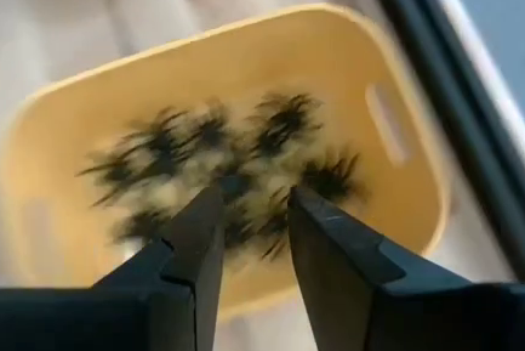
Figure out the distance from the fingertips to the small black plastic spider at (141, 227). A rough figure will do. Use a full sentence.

Distance from the claw tips to the small black plastic spider at (141, 227) is estimated at 4 in.

